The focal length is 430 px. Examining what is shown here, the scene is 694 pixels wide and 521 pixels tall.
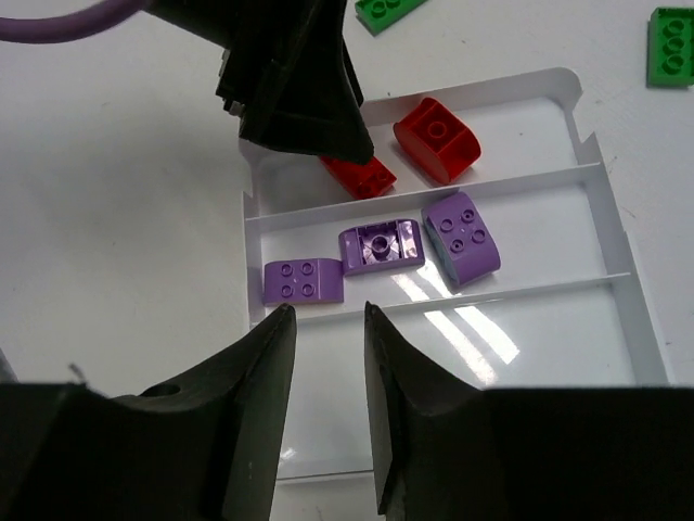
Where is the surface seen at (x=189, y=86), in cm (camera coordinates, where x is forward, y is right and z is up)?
(40.2, -15.1, 17.2)

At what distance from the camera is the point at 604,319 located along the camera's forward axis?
0.307 m

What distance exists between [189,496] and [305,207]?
0.305 metres

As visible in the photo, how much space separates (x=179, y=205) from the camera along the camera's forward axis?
0.373 m

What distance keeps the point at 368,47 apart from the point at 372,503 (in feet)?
1.248

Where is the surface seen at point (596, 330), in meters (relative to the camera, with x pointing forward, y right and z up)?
(0.306, 0.182, -0.046)

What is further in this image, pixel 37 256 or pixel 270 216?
pixel 37 256

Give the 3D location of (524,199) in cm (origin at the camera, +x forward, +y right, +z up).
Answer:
(33.5, 14.0, 5.4)

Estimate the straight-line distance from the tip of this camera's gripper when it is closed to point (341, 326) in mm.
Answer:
182

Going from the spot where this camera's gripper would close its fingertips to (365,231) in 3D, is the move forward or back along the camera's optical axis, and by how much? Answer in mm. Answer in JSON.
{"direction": "forward", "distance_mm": 175}

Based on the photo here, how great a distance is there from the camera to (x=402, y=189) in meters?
0.349

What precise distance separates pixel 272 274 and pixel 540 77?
254 millimetres

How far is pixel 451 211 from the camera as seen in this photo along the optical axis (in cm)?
30.1

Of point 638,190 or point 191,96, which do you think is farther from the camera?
point 191,96

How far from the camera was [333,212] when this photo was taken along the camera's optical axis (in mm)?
332

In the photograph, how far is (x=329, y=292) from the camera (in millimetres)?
321

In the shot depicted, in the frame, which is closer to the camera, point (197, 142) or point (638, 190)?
point (638, 190)

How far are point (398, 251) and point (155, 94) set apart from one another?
28.3 cm

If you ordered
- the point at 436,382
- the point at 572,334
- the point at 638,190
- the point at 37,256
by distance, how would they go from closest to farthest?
the point at 436,382 < the point at 572,334 < the point at 638,190 < the point at 37,256

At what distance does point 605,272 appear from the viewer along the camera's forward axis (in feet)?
1.025

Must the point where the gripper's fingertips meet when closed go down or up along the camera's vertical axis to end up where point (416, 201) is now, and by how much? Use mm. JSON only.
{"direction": "up", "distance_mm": 67}

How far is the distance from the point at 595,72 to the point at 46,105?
1.686ft

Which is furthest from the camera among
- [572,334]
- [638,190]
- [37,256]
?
[37,256]

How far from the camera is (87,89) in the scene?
41.5 centimetres

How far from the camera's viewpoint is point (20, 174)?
402mm

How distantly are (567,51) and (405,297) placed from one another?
0.850 ft

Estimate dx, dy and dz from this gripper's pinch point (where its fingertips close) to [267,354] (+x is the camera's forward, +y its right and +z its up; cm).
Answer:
(-4.3, -1.4, -0.5)
